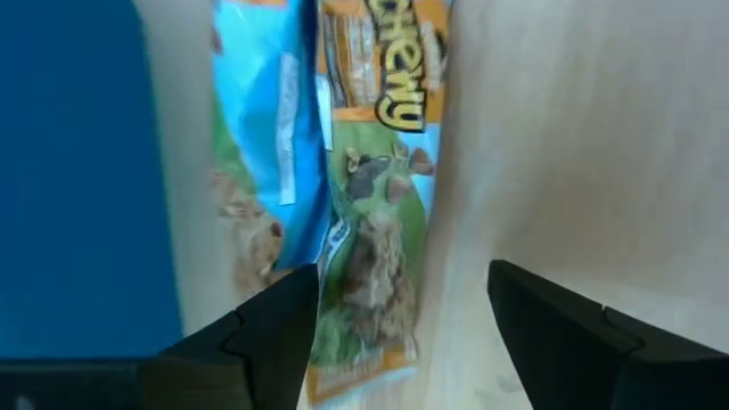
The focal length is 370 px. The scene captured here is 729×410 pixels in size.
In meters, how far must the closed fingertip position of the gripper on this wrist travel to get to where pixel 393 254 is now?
0.006

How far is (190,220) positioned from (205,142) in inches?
1.46

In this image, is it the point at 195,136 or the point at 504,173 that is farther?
the point at 195,136

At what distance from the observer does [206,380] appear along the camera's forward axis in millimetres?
47

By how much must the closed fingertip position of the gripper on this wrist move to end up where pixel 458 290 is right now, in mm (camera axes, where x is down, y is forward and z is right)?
(11, 24, 23)

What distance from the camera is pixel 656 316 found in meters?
0.114

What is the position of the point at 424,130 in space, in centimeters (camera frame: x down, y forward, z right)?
(-2.2, 10.1, 1.6)

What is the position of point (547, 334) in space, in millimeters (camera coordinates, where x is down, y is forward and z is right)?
(26, 77, 38)

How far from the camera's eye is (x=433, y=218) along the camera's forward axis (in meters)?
0.128

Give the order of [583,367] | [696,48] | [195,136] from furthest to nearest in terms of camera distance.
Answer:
[195,136]
[696,48]
[583,367]

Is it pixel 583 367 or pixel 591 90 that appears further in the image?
pixel 591 90

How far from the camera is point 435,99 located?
10.0 centimetres

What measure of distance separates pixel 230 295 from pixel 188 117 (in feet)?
0.256

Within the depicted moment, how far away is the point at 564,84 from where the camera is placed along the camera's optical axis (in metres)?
0.102

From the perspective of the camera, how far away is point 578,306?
0.074 meters

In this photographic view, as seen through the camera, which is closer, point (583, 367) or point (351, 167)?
point (583, 367)

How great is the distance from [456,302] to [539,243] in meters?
0.037

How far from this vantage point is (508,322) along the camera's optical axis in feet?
0.306

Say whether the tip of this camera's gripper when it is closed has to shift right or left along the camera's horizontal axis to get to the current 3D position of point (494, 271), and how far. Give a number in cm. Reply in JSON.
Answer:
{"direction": "right", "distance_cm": 2.5}

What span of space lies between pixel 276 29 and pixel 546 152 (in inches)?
3.28

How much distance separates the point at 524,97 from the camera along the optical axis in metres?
0.106

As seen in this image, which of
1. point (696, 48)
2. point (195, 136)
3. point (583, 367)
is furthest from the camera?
point (195, 136)

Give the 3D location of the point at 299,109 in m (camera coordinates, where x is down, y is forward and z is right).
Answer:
(-0.027, 0.102, -0.019)

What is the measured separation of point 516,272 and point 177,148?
0.134 meters

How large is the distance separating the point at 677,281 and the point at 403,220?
0.084 meters

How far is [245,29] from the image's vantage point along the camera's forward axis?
0.094 meters

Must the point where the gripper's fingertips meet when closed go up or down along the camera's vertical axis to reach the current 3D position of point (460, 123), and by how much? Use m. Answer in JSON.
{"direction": "up", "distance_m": 0.046}
